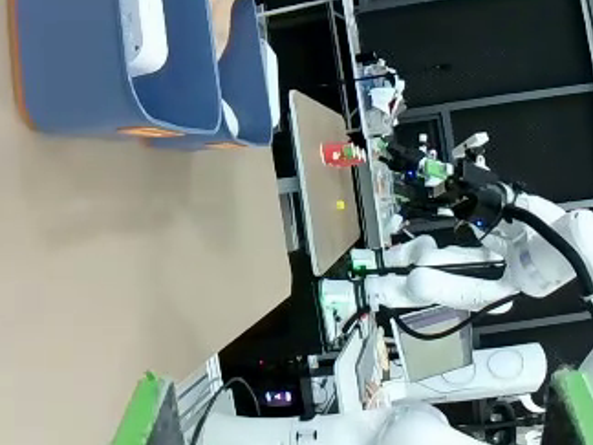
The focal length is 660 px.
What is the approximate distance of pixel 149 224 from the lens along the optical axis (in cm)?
64.3

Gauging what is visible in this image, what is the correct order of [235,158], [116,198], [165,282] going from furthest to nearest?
[235,158] → [165,282] → [116,198]

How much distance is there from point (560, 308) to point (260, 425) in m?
3.838

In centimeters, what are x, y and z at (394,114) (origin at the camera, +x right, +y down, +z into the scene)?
(64.7, -71.6, 432.9)

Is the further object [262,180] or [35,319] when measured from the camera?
[262,180]

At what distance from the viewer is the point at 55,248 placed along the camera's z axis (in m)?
0.473

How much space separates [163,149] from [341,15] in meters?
4.013

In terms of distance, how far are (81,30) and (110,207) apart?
190 mm

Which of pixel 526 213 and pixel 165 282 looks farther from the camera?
pixel 526 213

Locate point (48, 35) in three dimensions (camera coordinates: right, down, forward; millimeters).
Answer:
(-174, -128, 429)

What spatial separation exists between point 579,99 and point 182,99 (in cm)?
427.0

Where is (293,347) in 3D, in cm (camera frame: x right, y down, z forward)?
(-1.0, 38.1, 200.7)

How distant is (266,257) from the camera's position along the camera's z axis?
1044 mm

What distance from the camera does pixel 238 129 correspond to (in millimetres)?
792

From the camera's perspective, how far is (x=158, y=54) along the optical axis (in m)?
0.521

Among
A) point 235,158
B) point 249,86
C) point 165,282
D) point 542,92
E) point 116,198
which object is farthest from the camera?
point 542,92

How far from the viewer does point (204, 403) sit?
1.036m

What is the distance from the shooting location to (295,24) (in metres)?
4.669

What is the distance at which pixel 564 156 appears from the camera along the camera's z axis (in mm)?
4325

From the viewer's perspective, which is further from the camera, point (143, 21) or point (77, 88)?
point (143, 21)

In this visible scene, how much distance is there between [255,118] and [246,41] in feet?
0.317

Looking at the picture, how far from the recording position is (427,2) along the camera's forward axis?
444.3 centimetres

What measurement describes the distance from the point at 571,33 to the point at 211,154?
13.523 ft
